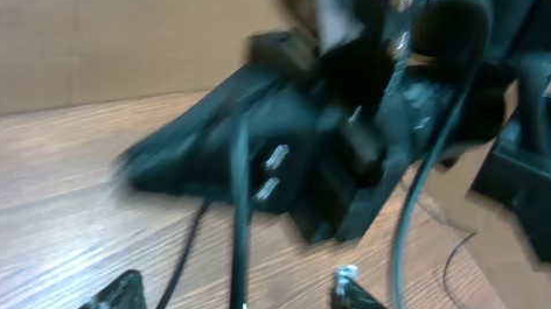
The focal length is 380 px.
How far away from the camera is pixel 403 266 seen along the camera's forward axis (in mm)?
811

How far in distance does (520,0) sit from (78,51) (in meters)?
0.566

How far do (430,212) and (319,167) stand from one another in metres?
0.859

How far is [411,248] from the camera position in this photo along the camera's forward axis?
85.0 cm

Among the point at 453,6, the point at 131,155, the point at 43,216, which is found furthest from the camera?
the point at 43,216

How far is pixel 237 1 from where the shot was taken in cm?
64.0

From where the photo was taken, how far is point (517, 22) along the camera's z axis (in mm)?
181

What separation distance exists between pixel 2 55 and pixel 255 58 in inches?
19.22

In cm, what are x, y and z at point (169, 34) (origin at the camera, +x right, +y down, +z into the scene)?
(-17.8, -20.2, 62.3)

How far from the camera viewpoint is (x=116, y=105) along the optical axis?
0.688m

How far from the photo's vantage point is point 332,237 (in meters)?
0.177

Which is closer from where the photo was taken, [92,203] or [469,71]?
[469,71]

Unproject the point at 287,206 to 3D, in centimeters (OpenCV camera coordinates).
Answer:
(0.5, 2.5, 18.2)

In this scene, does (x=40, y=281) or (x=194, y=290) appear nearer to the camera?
(x=40, y=281)

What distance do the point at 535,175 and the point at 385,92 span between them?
0.267 feet

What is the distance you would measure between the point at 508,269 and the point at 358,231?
88.3 centimetres

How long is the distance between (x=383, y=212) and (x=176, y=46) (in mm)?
564

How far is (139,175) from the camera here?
149 mm

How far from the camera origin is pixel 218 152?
0.508 feet

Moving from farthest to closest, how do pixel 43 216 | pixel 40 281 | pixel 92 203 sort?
pixel 92 203 → pixel 43 216 → pixel 40 281

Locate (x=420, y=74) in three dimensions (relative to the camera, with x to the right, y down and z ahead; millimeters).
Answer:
(73, -41, 200)

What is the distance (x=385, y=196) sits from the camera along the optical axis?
16.5cm

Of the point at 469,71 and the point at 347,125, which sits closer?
the point at 347,125
